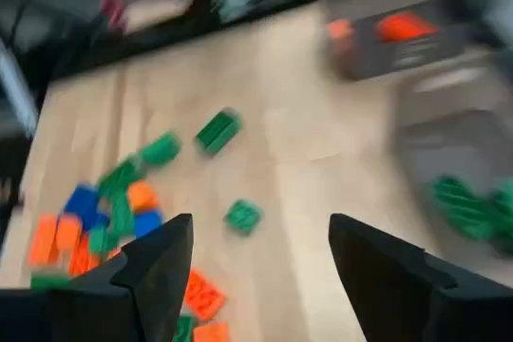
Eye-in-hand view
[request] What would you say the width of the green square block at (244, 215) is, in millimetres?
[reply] about 34 millimetres
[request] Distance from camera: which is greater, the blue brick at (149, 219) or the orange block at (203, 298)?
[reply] the blue brick
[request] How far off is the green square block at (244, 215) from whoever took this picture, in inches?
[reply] about 13.9 inches
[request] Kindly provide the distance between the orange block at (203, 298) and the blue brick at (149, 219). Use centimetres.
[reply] about 12.3 centimetres
